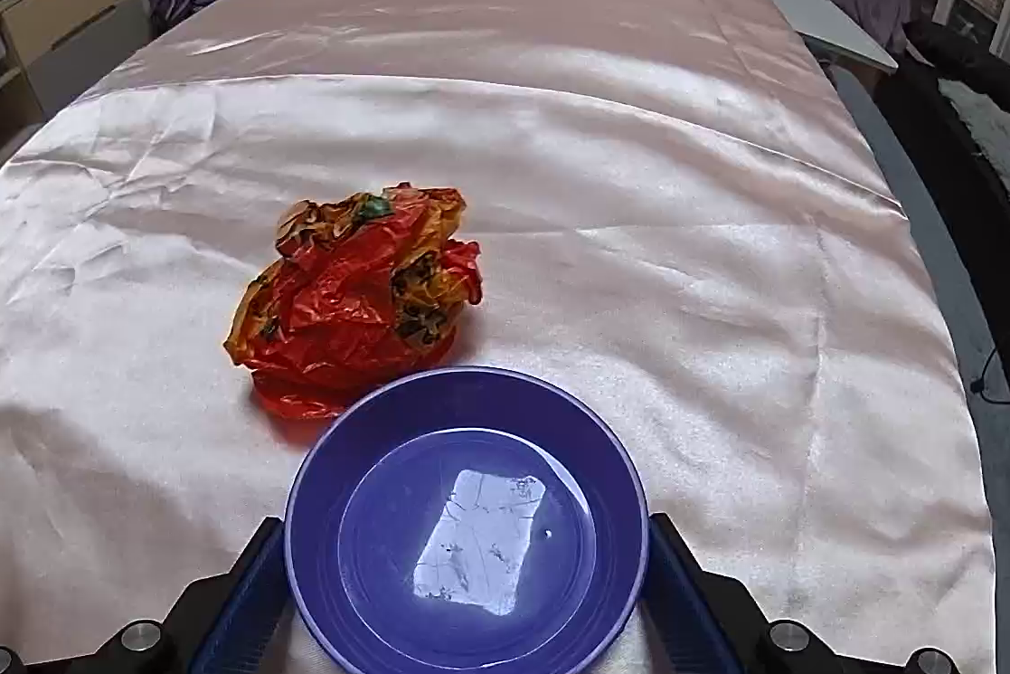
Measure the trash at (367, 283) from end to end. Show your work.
True size: about 6.4 cm
Endpoints: (228, 355), (454, 239)
Apparent size = sqrt((454 - 228)^2 + (355 - 239)^2) = 254 px
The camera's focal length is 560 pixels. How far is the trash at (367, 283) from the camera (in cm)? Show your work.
Distance = focal length * true size / apparent size = 560 * 6.4 / 254 = 14.1 cm
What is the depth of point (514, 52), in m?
0.262
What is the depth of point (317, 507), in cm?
11.9
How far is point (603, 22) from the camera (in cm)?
29.5
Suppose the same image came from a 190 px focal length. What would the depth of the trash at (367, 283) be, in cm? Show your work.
Distance = focal length * true size / apparent size = 190 * 6.4 / 254 = 4.8 cm
